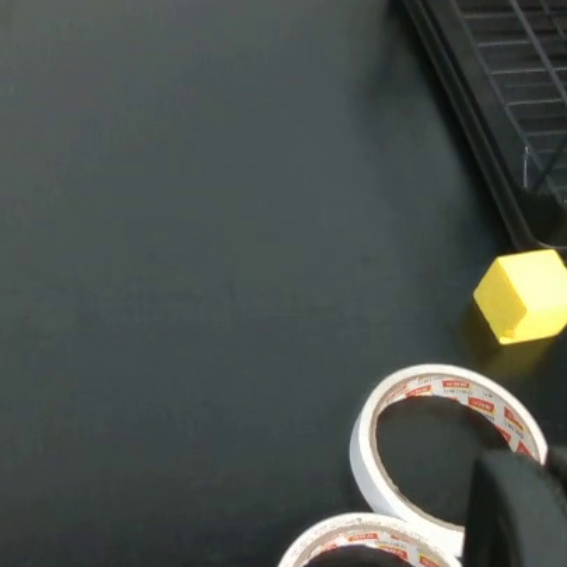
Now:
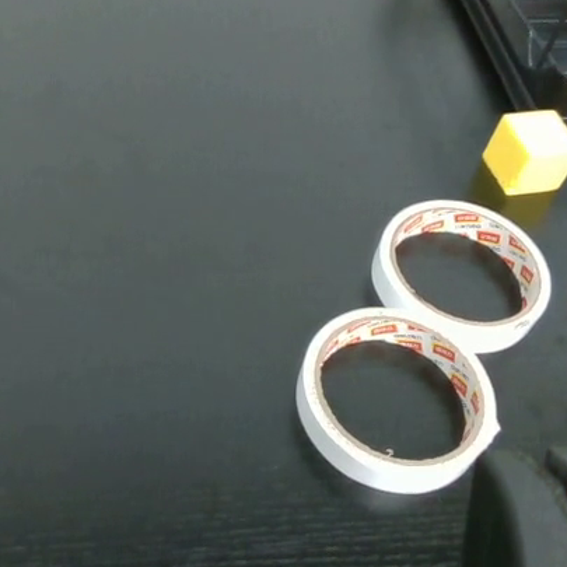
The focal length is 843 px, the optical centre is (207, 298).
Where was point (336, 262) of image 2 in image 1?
[310, 442]
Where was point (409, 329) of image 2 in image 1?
[392, 539]
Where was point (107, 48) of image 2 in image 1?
[56, 172]
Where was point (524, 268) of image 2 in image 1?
[521, 445]
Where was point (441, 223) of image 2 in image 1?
[428, 387]
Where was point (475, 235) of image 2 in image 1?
[466, 401]
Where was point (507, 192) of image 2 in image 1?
[502, 341]
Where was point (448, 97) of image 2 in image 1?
[436, 221]
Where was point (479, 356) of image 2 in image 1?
hidden
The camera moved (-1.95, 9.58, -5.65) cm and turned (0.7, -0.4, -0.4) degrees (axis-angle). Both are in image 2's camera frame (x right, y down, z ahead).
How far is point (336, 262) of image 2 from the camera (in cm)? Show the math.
In image 1: (310, 442)
Lens distortion: small
Corrected for the turn = (310, 442) rotated by (-0.7, 0.4, 0.4) degrees = (315, 453)
Disparity in y = 453 − 262 = 191 px
Pixels from centre = 453 − 298 = 155 px
Depth = (focal length × move down − pixels from centre × move ahead) ÷ disparity = (843 × 9.58 − 155 × (-5.65)) ÷ 191 = (8075.94 − (-875.75)) ÷ 191 = 8951.69 ÷ 191 = 46.9 cm
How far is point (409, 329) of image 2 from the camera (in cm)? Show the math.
In image 1: (392, 539)
Lens distortion: small
Corrected for the turn = (392, 539) rotated by (-0.7, 0.4, 0.4) degrees = (397, 552)
Disparity in y = 552 − 329 = 223 px
Pixels from centre = 552 − 298 = 254 px
Depth = (focal length × move down − pixels from centre × move ahead) ÷ disparity = (843 × 9.58 − 254 × (-5.65)) ÷ 223 = (8075.94 − (-1435.1)) ÷ 223 = 9511.04 ÷ 223 = 42.7 cm
